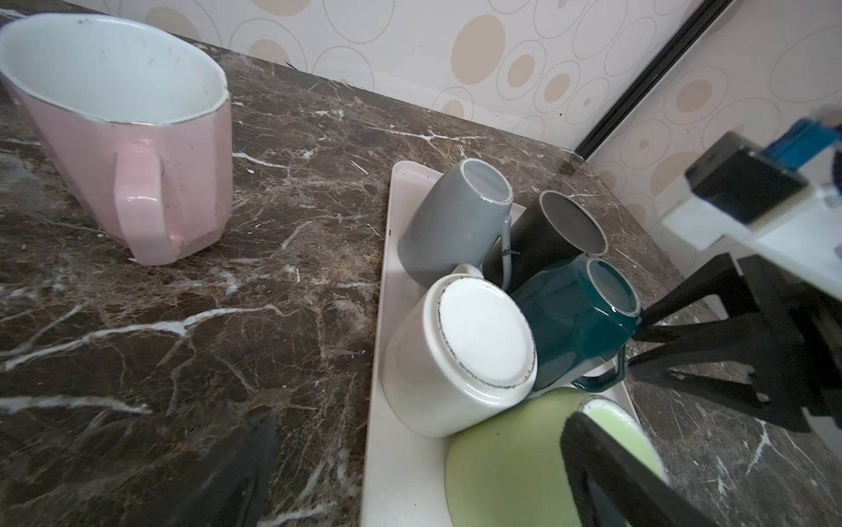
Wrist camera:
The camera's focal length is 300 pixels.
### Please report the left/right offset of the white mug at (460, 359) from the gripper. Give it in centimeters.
2.5 right

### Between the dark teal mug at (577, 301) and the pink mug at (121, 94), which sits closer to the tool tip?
dark teal mug

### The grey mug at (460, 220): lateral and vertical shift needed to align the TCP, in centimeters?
3.8 right, then 1.0 up

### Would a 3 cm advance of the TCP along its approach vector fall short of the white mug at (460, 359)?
Yes.

